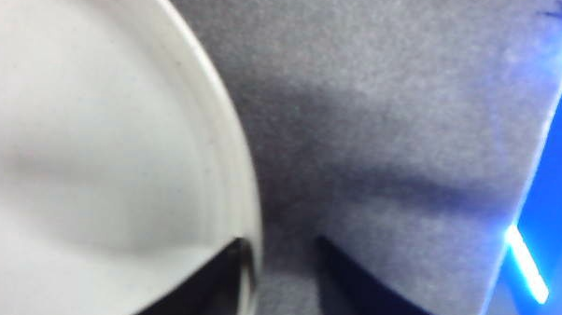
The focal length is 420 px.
Input: Identify whether the plate at x=85, y=145 is left or right of the gripper in the image.
Output: Left.
Input: How much approach distance remains between the fingertips and the plate at x=85, y=145?
Output: ~2 cm.
